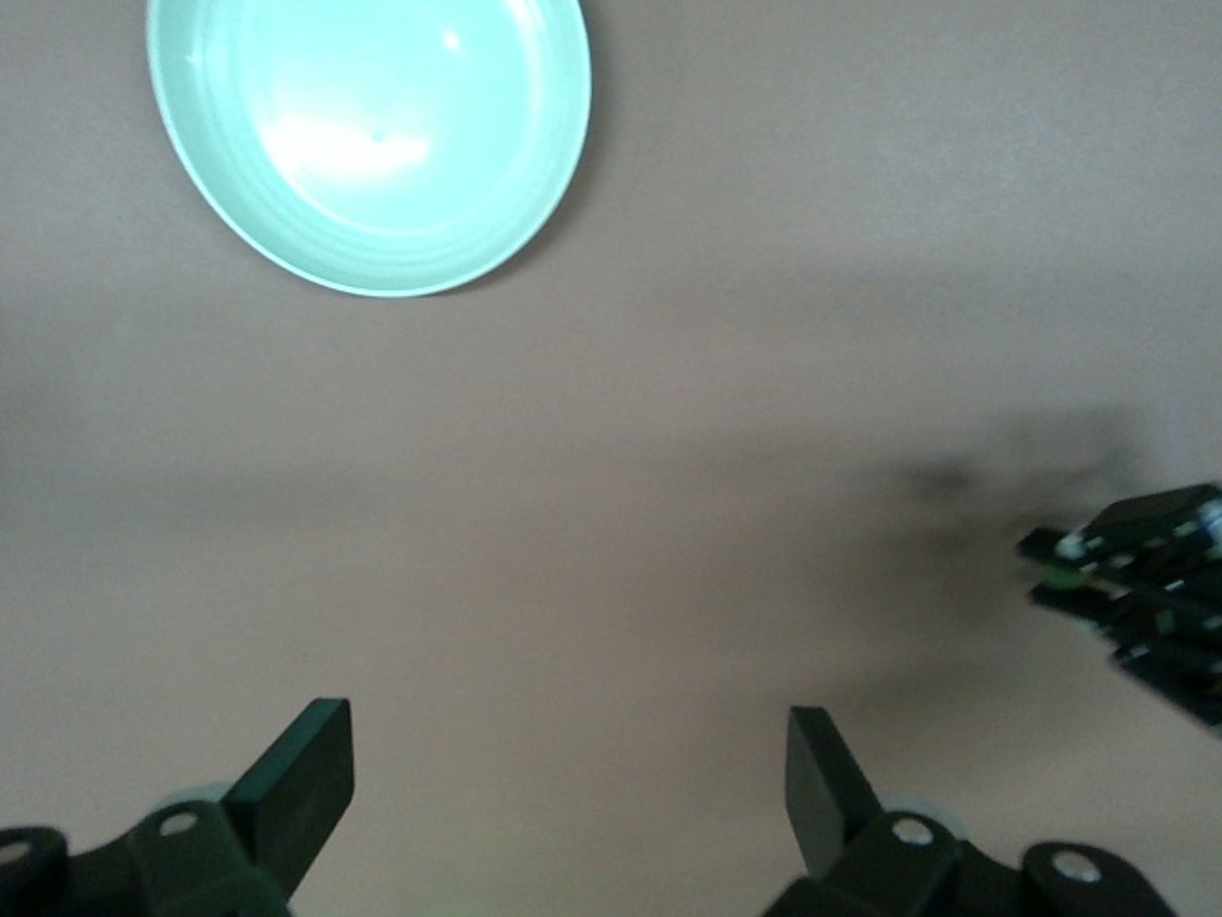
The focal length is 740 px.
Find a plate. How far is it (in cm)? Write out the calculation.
Pixel: (388, 144)
Edge pixels: (174, 148), (581, 148)
Span in the image = 581 - 174 = 407 px
Actual span ≈ 18.8 cm
Depth = focal length · actual span / span in the image = 740 · 18.8 / 407 = 34.2 cm
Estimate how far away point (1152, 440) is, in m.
0.442
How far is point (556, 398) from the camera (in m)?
0.415
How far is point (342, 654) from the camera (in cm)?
45.8
